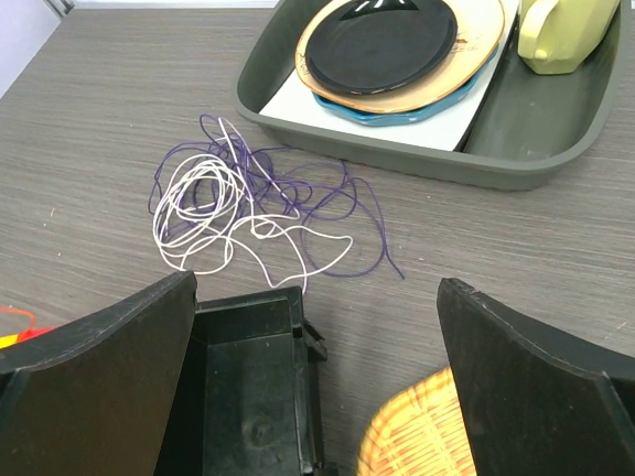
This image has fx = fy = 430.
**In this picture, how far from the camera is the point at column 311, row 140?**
424 millimetres

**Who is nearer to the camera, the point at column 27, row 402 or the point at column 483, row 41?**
The point at column 27, row 402

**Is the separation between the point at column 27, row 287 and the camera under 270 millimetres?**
No

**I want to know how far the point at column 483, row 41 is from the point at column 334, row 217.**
210 millimetres

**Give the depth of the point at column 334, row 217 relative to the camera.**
421 millimetres

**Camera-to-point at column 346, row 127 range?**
424 millimetres

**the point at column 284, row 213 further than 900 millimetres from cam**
No

